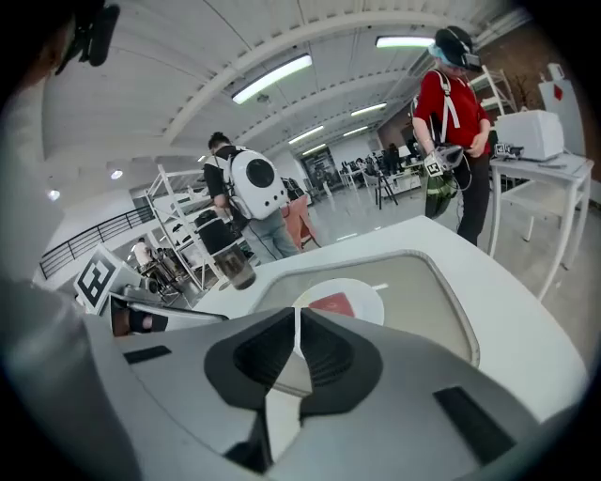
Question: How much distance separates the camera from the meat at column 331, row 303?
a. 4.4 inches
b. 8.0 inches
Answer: b

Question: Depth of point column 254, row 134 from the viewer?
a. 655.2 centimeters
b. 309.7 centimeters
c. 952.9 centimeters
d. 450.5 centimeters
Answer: b

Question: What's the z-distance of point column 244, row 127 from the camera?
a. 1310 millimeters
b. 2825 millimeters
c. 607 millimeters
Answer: b

